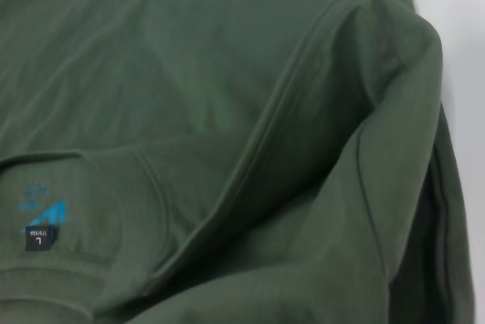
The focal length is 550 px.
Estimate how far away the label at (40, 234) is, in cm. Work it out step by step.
Real span: about 1.5 cm
Edges: (40, 225), (40, 250)
Apparent span = 250 - 225 = 25 px
Depth = focal length * real span / apparent span = 550 * 1.5 / 25 = 33.0 cm
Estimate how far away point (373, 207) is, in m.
0.249
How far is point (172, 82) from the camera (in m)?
0.367
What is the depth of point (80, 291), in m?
0.278
